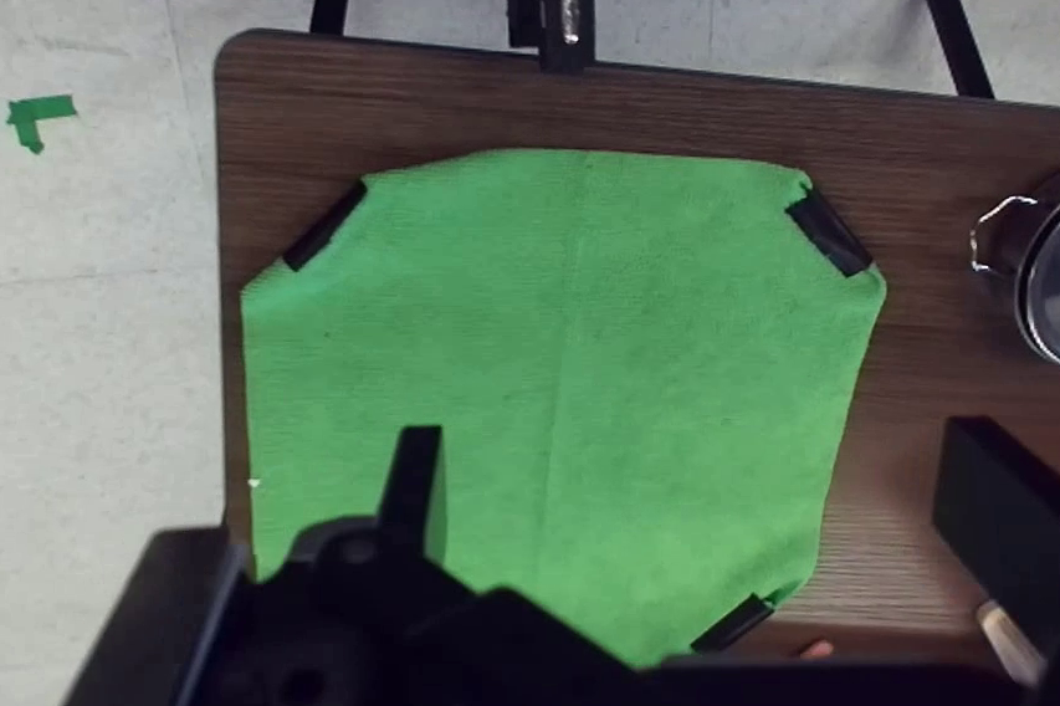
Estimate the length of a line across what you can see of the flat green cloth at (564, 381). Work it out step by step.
Physical span: about 30.9 cm
Edge pixels: (242, 306), (839, 445)
Span in pixels = sqrt((839 - 242)^2 + (445 - 306)^2) = 613 px
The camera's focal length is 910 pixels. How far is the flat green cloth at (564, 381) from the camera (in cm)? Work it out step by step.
Depth = focal length * physical span / span in pixels = 910 * 30.9 / 613 = 45.9 cm
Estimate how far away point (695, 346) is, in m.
0.452
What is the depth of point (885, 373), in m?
0.463
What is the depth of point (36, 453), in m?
1.304
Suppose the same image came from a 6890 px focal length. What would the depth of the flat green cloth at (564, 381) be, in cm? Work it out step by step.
Depth = focal length * physical span / span in pixels = 6890 * 30.9 / 613 = 347.3 cm
